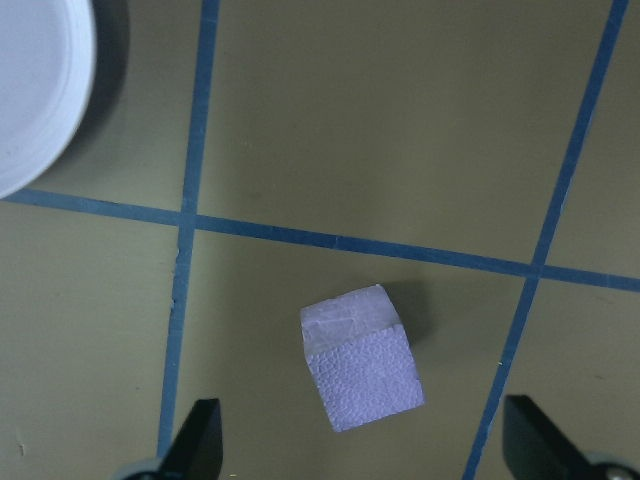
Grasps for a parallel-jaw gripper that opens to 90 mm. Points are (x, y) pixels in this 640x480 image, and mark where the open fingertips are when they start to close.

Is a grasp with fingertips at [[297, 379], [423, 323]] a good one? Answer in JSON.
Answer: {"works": true}

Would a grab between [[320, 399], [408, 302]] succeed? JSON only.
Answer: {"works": true}

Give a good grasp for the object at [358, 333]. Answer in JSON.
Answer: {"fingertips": [[301, 372], [421, 333]]}

